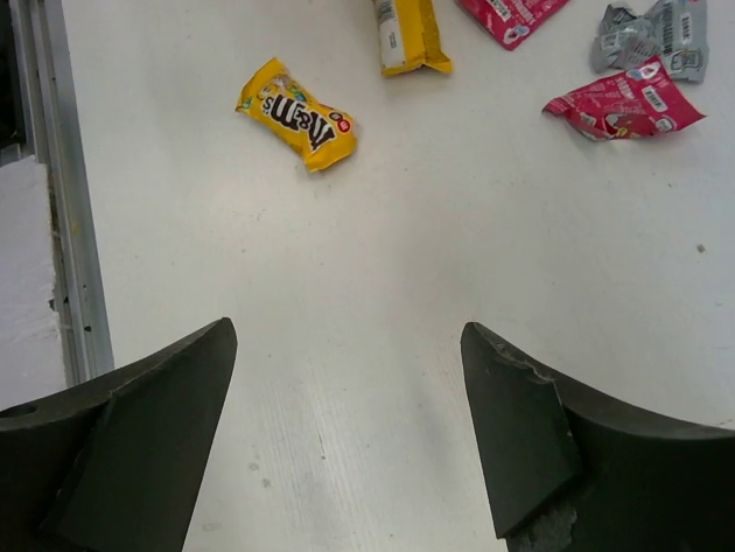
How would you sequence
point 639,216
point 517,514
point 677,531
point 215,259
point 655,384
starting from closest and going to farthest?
point 677,531 < point 517,514 < point 655,384 < point 639,216 < point 215,259

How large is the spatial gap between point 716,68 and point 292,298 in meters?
0.408

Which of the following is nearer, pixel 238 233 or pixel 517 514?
pixel 517 514

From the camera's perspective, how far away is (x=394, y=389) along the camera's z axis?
35.0cm

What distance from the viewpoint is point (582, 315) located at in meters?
0.346

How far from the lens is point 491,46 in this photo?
0.423m

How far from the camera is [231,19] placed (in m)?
0.476

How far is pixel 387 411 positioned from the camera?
0.346 meters

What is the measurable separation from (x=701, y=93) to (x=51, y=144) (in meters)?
0.619

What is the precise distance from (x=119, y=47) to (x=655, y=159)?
1.757ft

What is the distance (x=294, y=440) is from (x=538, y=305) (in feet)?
0.706

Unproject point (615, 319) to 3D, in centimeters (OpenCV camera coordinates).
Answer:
(18.7, 3.3, 34.2)

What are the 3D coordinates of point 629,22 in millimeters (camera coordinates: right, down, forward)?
(221, -214, 385)

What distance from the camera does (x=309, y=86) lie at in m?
0.438

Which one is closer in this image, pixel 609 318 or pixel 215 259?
pixel 609 318

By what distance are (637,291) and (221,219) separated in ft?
1.147

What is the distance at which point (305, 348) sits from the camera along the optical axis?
368 mm

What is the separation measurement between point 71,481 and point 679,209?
419 mm

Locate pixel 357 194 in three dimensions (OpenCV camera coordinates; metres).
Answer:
(-0.009, -0.071, 0.400)

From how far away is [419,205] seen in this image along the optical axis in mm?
389

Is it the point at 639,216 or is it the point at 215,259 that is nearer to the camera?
the point at 639,216

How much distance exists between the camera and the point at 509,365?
0.105 metres

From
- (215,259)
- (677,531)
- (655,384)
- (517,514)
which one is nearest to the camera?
(677,531)
